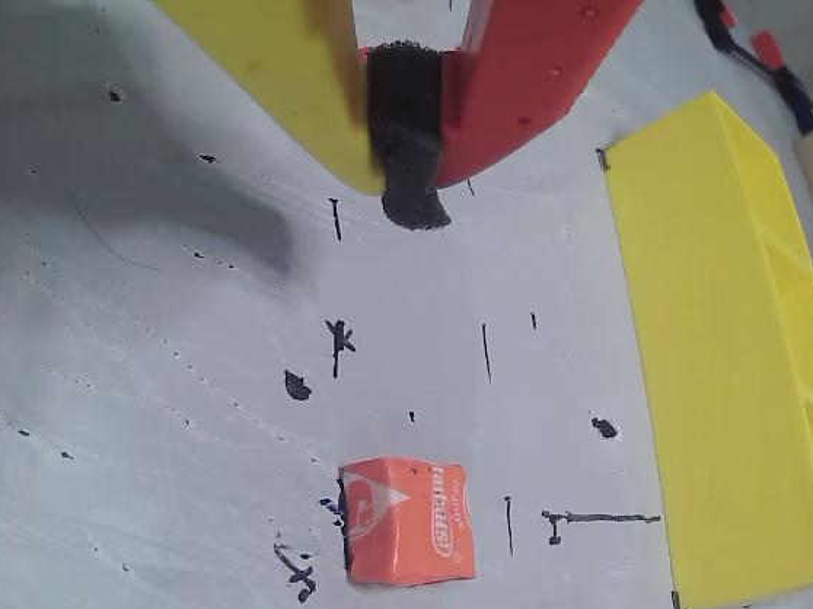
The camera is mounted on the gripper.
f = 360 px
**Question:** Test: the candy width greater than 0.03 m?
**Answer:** yes

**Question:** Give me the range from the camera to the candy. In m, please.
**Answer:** 0.132

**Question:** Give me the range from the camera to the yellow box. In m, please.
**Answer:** 0.250

